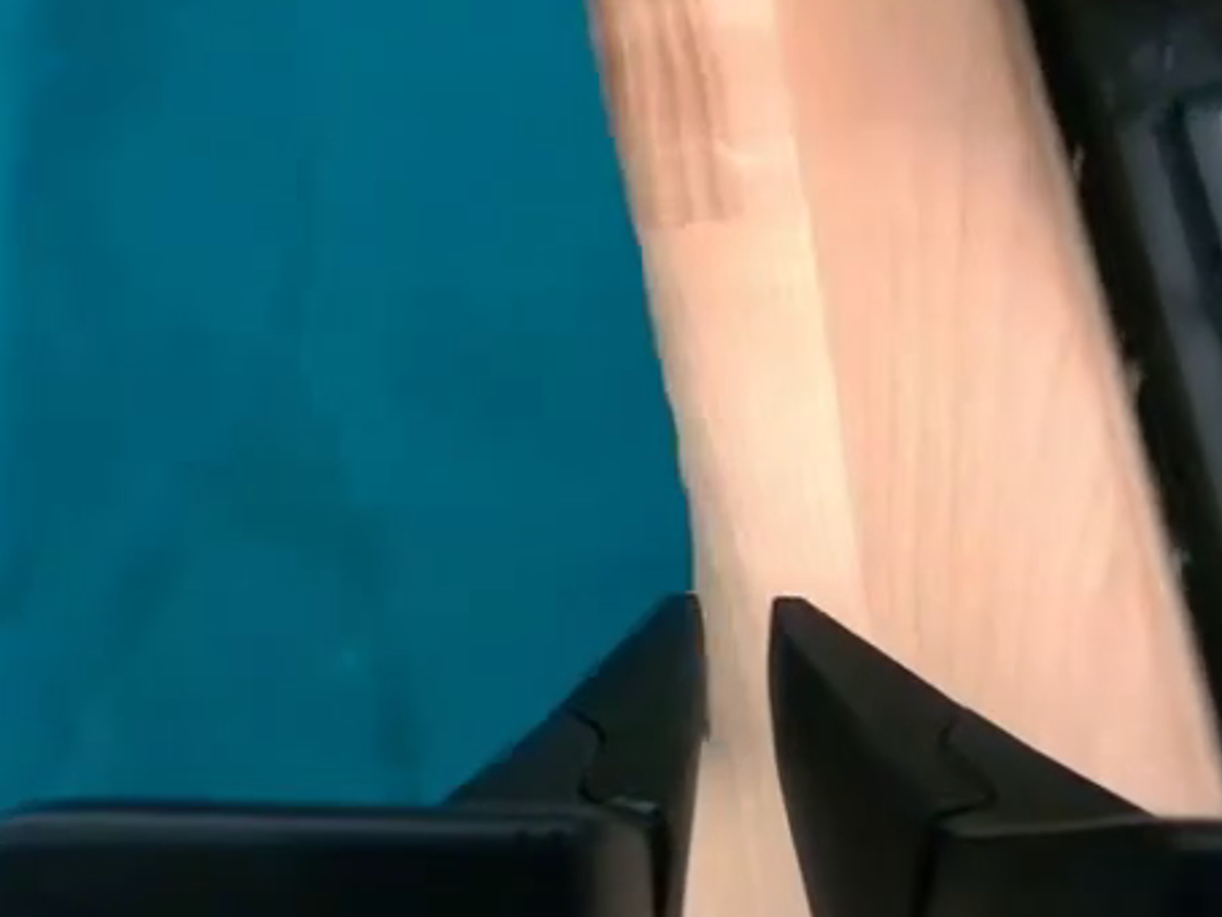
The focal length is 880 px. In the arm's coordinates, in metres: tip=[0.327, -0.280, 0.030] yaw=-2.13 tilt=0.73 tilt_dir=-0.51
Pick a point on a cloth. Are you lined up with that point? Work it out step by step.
Cloth: at (230, 497)
Going straight down, the gripper lands at: (723, 678)
Offset right in the image ≈ -0.088 m
Offset up in the image ≈ 0.032 m
Image right, in the arm's axes = (cos(yaw), sin(yaw)) = (cos(-2.13), sin(-2.13)) = (-0.531, -0.848)
Image up, in the arm's axes = (-sin(yaw), cos(yaw)) = (0.848, -0.531)
Move = offset right × image right + offset up × image up = -0.088 × (-0.531, -0.848) + 0.032 × (0.848, -0.531) = (0.074, 0.058) m
Target = tip + move = (0.327, -0.280) + (0.074, 0.058) = (0.401, -0.222) m
Distance to move = √(0.074² + 0.058²) = 0.094 m
Lined up (within 0.02 m)? 0.094 ≥ 0.02, so no
